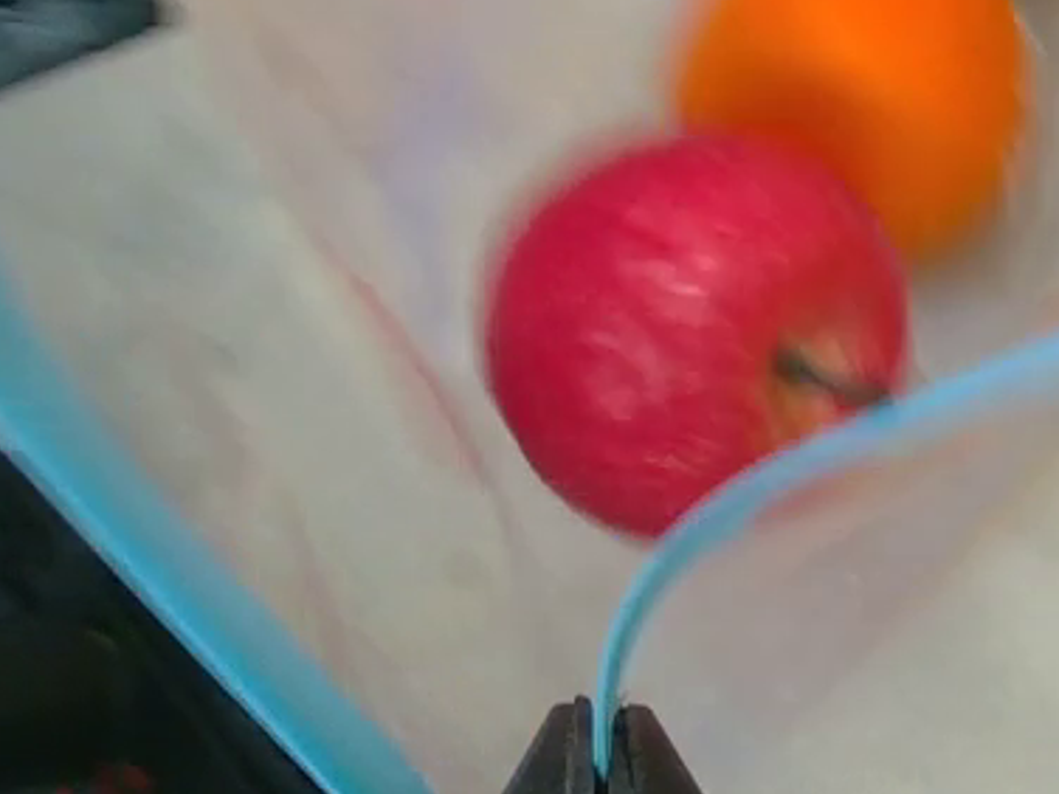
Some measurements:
- Turning the picture 90 degrees anticlockwise into portrait, which half would hold the orange @ x=857, y=43, the bottom or top?
A: top B: bottom
- A
- If the photo is revealed on screen with a downward wipe, which of the orange @ x=857, y=43 or the red apple @ x=699, y=271 shows up first?
A: the red apple B: the orange
- B
- Want the red apple @ x=699, y=271 farther from the image centre? Push it from which side, right or left?
A: right B: left
- B
- Turn the image upside down: which of the orange @ x=857, y=43 or the red apple @ x=699, y=271 would now appear lower?
A: the orange B: the red apple
- A
